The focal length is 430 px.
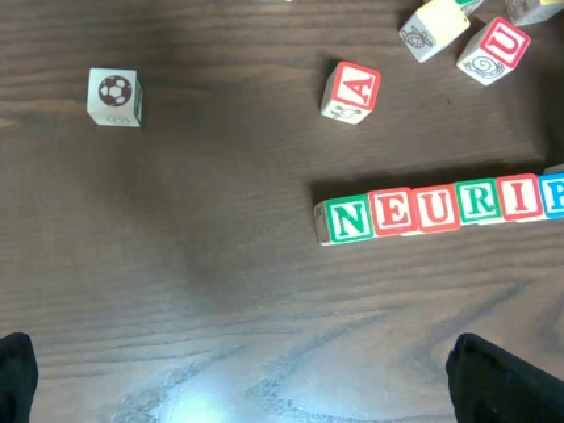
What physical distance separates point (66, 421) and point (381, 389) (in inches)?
8.39

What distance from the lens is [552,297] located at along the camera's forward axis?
334mm

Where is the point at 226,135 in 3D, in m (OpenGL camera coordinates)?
(-0.040, 0.054, -0.304)

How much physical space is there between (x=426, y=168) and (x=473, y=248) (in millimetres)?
68

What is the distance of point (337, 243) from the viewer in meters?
0.280

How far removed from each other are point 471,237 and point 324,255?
0.367 feet

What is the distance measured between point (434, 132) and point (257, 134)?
0.135 metres

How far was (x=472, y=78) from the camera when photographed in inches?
13.51

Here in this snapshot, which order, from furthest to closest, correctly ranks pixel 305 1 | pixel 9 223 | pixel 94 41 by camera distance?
1. pixel 305 1
2. pixel 94 41
3. pixel 9 223

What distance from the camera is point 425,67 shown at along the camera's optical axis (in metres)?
0.337

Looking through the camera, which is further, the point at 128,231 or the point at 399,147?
the point at 399,147

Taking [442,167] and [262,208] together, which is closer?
[262,208]

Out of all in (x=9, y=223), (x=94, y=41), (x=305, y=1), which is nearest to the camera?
(x=9, y=223)

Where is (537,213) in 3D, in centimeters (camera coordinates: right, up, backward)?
(16.9, -0.1, -30.1)

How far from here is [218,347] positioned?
0.287 m

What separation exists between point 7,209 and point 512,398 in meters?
0.301

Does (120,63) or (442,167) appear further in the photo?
(442,167)

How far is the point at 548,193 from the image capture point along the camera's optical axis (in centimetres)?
30.4

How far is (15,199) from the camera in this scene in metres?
0.274

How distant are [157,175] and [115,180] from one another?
1.15 inches

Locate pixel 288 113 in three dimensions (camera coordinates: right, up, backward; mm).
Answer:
(4, 72, -314)

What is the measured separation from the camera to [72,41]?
0.958 feet

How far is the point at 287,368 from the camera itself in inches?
11.58
